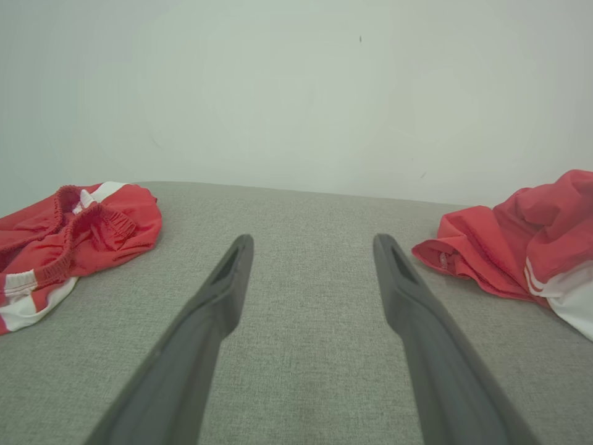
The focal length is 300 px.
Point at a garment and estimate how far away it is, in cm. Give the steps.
Pixel: (558, 251)
Opposite edges: (521, 299), (580, 170)
Size in the image = √((580 - 521)² + (299 - 170)²) = 142 px
Physical size ≈ 13.8 cm
Distance from the camera = focal length × physical size / size in the image = 300 × 13.8 / 142 = 29.2 cm
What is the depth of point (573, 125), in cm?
62.3
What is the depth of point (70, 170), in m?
0.653
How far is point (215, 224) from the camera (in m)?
0.362
